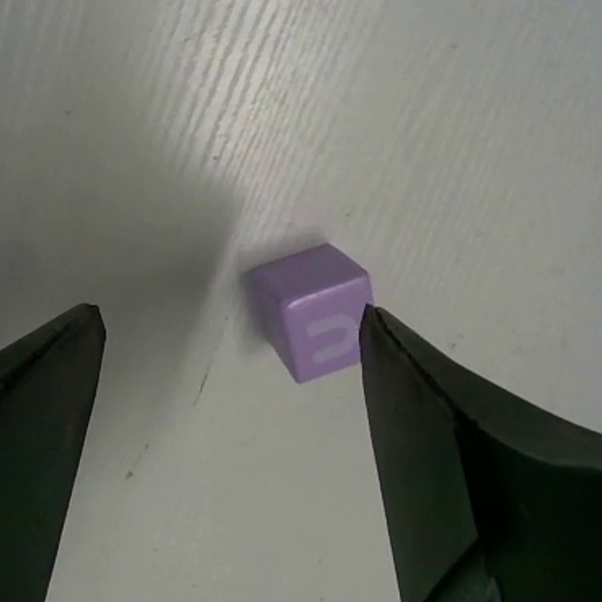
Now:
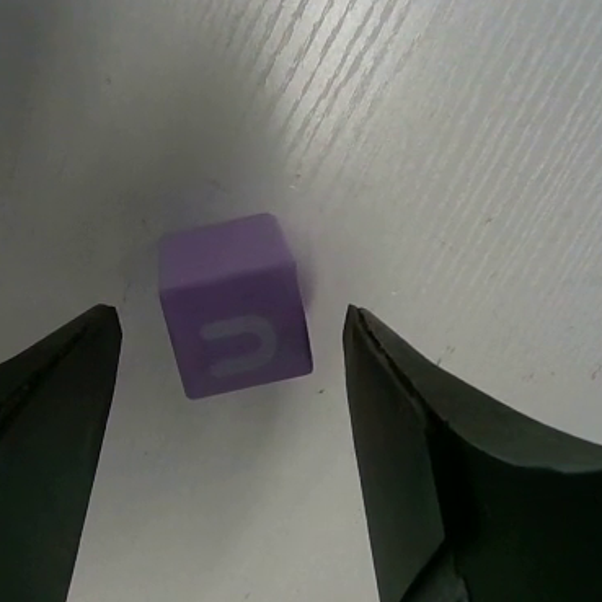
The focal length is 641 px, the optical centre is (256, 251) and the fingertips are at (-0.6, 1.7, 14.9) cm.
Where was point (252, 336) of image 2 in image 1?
[341, 330]
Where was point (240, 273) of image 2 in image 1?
[332, 284]
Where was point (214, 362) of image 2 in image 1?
[315, 352]
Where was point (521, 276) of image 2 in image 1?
[505, 274]
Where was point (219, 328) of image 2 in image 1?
[319, 325]
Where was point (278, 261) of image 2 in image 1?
[357, 274]
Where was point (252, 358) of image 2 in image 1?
[340, 346]
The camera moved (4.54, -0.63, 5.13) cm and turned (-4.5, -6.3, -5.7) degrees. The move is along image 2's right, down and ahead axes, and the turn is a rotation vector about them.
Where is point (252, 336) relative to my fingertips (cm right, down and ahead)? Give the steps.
In image 1: (341, 330)
Lens distortion: small
Corrected for the turn = (341, 330) rotated by (4.5, 6.3, 5.7) degrees = (407, 292)
Shift in x = 407 - 252 = 155 px
Pixels from centre = 407 - 256 = 151 px
Depth = (focal length * move right - pixels from centre * move ahead) / shift = (641 * 4.54 - 151 * 5.13) / 155 = (2910.14 - 774.63) / 155 = 2135.51 / 155 = 13.8 cm
Right of the camera = (x - centre x) * depth / focal length = (252 - 256) * 13.8 / 641 = -0.1 cm
Down from the camera = (y - centre y) * depth / focal length = (336 - 251) * 13.8 / 641 = 1.8 cm
From the fingertips = (right, down, depth) - fingertips = (-0.1, 1.8, 13.8) - (-0.6, 1.7, 14.9) = (0.5, 0.1, -1.1) cm
Would closing now pinch that exact spot? yes
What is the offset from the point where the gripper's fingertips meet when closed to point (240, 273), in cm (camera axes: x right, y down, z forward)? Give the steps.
In image 1: (332, 284)
Lens distortion: small
Corrected for the turn = (332, 284) rotated by (4.5, 6.3, 5.7) degrees = (403, 245)
Shift in x = 403 - 240 = 163 px
Pixels from centre = 403 - 256 = 147 px
Depth = (focal length * move right - pixels from centre * move ahead) / shift = (641 * 4.54 - 147 * 5.13) / 163 = (2910.14 - 754.11) / 163 = 2156.03 / 163 = 13.2 cm
Right of the camera = (x - centre x) * depth / focal length = (240 - 256) * 13.2 / 641 = -0.3 cm
Down from the camera = (y - centre y) * depth / focal length = (273 - 251) * 13.2 / 641 = 0.5 cm
From the fingertips = (right, down, depth) - fingertips = (-0.3, 0.5, 13.2) - (-0.6, 1.7, 14.9) = (0.3, -1.2, -1.7) cm
Would closing now pinch that exact spot? no
